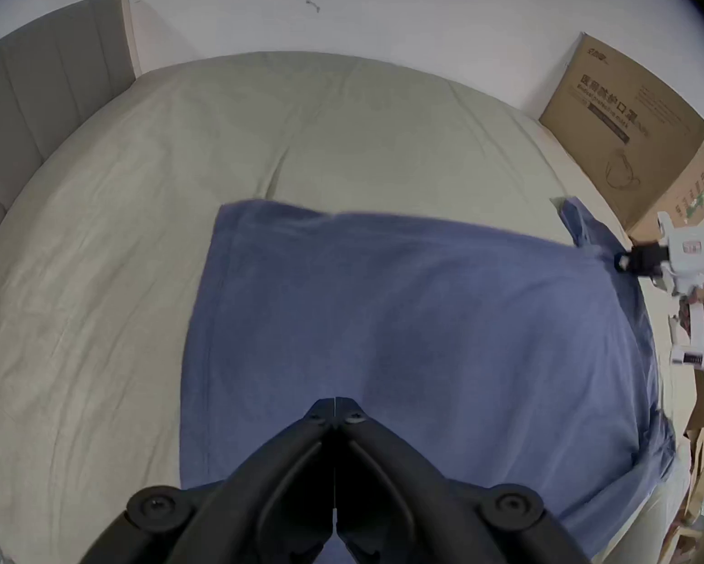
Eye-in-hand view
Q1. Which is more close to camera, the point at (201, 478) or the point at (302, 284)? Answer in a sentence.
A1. The nearer to the camera, of the point at (201, 478) and the point at (302, 284), is the point at (201, 478).

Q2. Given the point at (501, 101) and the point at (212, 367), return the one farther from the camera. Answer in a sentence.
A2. Between the point at (501, 101) and the point at (212, 367), the object deeper in the scene is the point at (501, 101).

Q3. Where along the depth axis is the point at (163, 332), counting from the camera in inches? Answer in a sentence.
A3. The point at (163, 332) sits 6 inches from the camera.

